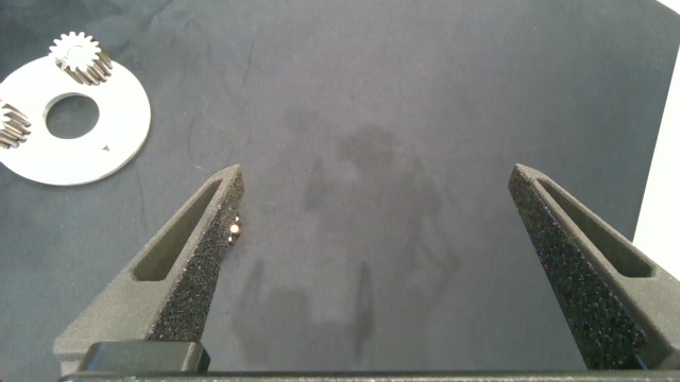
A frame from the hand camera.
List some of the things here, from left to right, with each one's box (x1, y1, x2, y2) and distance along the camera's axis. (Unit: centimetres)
metal gear: [0, 101, 31, 149]; 30.8 cm
white round plate: [0, 57, 151, 186]; 34.0 cm
metal gear: [49, 32, 113, 85]; 32.1 cm

